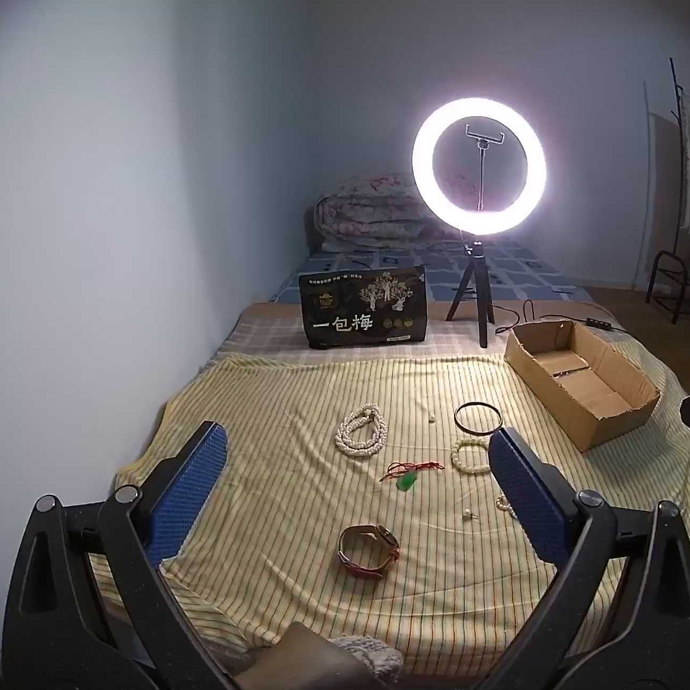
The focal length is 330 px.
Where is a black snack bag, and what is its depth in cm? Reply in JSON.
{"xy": [348, 308], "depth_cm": 61.1}
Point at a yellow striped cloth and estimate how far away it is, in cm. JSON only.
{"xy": [253, 569], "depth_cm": 25.5}
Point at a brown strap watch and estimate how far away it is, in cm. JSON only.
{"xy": [380, 535], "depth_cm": 27.9}
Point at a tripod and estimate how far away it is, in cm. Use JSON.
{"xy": [478, 267], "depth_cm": 59.9}
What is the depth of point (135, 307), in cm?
40.9
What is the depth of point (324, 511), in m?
0.32
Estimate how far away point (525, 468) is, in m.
0.08
